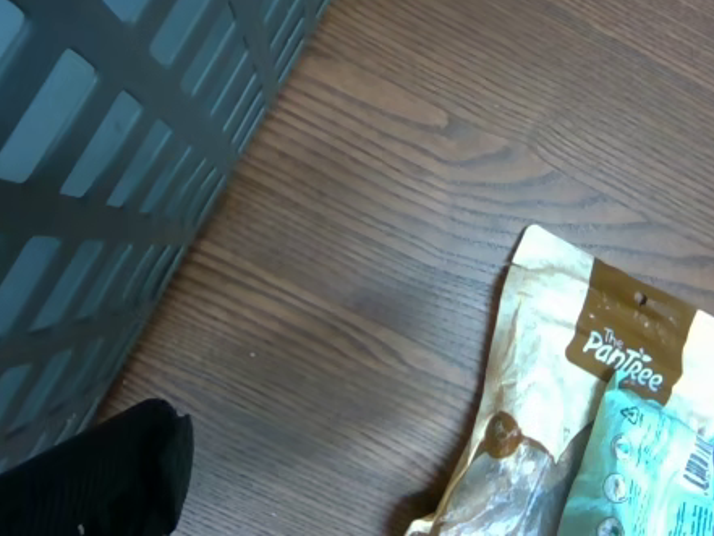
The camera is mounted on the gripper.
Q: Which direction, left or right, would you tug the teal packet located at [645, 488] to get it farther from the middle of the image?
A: Right.
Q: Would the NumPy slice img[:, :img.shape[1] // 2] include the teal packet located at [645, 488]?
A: No.
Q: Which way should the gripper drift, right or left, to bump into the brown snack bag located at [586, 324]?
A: Right.
